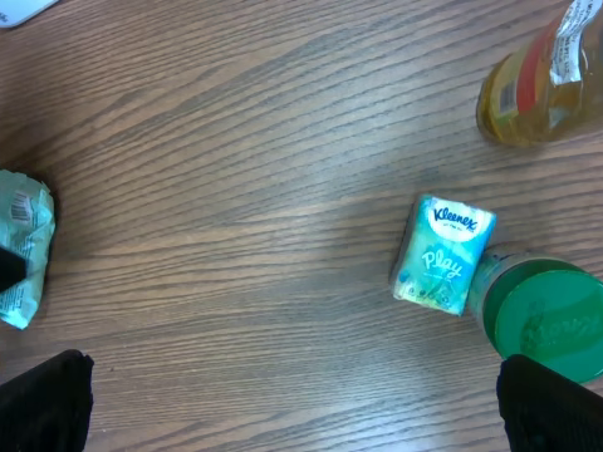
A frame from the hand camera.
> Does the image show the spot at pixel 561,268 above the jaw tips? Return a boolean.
True
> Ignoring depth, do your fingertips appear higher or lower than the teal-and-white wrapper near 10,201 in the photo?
Lower
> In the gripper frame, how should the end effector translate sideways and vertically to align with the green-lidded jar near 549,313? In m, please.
0.129 to the right; 0.061 down
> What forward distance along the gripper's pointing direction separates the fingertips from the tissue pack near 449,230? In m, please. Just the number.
0.169
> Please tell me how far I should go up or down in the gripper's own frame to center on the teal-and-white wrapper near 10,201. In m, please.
0.050 down
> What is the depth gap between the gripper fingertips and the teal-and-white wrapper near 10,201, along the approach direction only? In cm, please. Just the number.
23.7
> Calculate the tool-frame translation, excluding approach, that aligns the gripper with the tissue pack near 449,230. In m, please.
0.093 to the right; 0.043 down
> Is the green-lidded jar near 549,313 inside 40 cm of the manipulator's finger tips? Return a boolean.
True
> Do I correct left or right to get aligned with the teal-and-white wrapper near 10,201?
left
